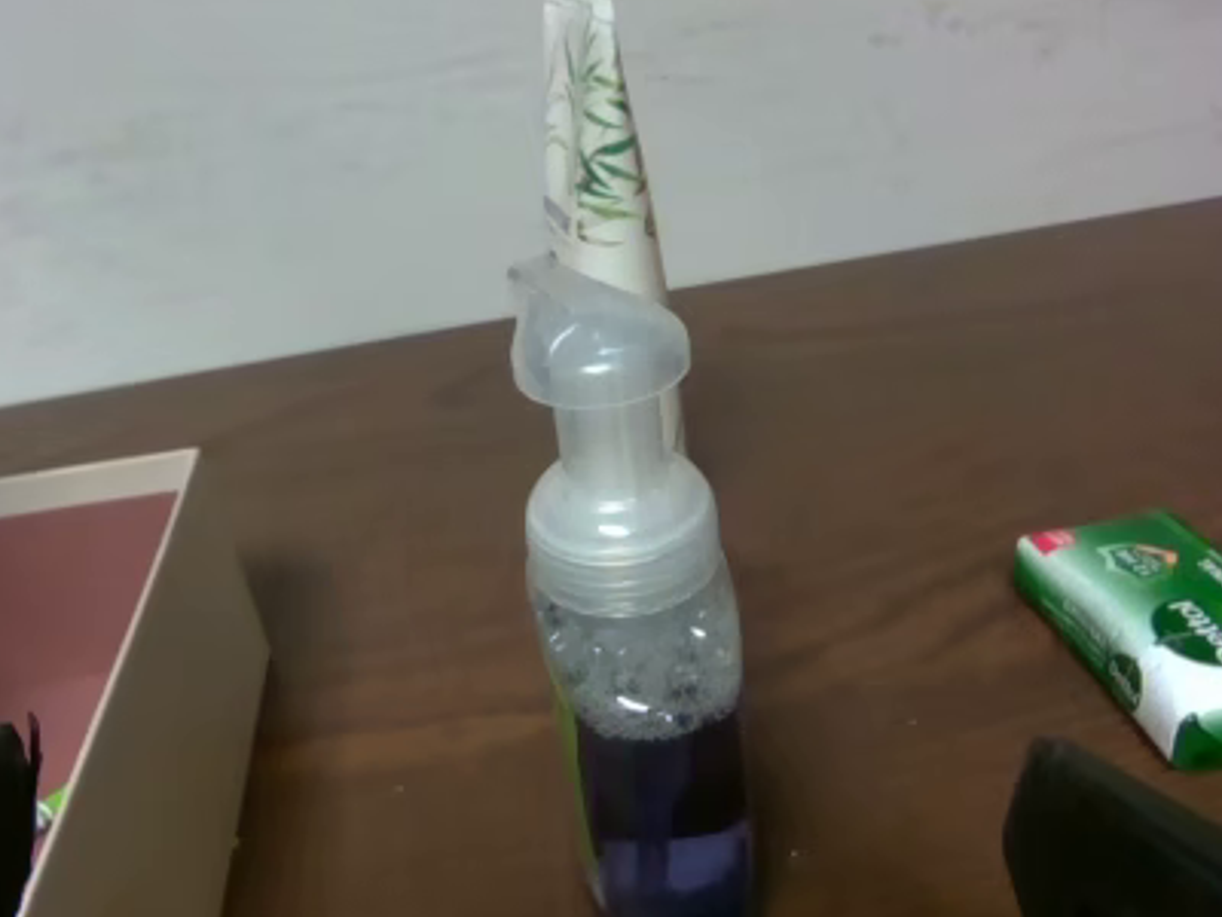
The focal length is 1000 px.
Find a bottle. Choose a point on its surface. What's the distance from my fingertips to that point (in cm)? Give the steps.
Where the fingertips would meet: at (514, 812), depth ≈ 9.5 cm
Bottle: at (624, 548), depth ≈ 19.3 cm
Ahead = object depth − fingertip depth = 19.3 − 9.5 = 9.8 cm
Right of the fingertips ≈ 2.1 cm
Down from the fingertips ≈ -1.5 cm
Straight-line distance = √(ahead² + right² + down²) = √(9.8² + 2.1² + (-1.5)²) = 10.1 cm
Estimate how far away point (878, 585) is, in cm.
36.7
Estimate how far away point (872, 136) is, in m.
0.574
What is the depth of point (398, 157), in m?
0.546
